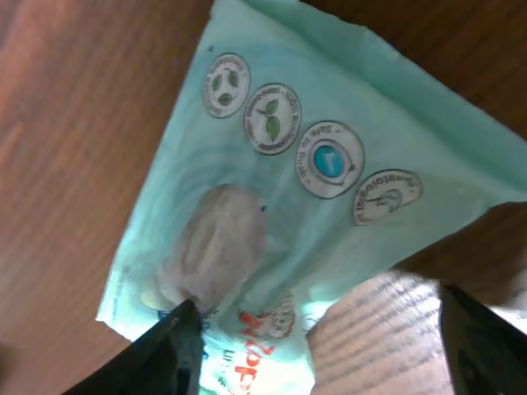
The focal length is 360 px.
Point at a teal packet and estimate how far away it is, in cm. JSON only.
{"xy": [330, 161], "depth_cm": 7.2}
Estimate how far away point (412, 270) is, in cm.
10.2
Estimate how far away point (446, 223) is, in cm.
7.6
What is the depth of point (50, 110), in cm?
12.2
